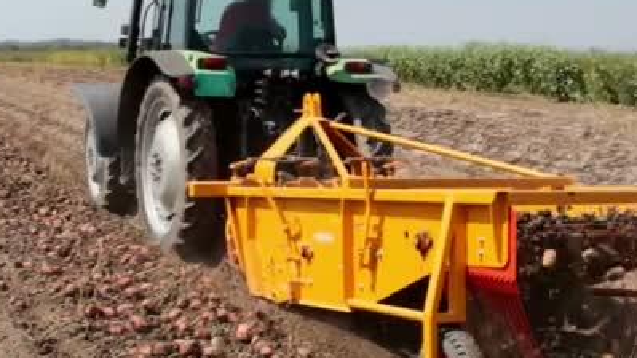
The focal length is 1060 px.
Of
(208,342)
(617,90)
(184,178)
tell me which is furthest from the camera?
(617,90)

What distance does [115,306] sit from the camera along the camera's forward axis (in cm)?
560

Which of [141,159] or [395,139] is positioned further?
[141,159]

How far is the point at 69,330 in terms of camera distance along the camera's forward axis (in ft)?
16.9

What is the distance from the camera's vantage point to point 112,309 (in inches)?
215

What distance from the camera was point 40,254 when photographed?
677 centimetres

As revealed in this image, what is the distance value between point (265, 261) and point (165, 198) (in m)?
1.73

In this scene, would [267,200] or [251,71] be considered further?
[251,71]

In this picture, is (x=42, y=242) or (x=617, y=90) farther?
(x=617, y=90)

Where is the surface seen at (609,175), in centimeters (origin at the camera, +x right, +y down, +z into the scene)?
(270, -4, 992)

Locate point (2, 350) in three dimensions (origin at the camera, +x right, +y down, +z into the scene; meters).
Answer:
(-1.44, 0.78, 4.81)

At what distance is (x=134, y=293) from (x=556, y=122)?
1005 centimetres

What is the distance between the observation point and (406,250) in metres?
4.06

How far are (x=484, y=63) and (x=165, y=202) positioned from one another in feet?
72.1

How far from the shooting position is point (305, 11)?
696 centimetres

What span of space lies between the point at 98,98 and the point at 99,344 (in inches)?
147

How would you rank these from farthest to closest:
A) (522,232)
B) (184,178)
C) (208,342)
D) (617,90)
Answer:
(617,90) → (184,178) → (208,342) → (522,232)

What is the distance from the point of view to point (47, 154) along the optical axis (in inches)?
481

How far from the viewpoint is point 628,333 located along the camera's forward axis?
168 inches

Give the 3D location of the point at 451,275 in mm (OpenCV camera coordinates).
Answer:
(473, 345, 3807)

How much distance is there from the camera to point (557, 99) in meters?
24.4

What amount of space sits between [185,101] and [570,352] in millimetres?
3003

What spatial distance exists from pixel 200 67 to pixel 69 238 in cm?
175
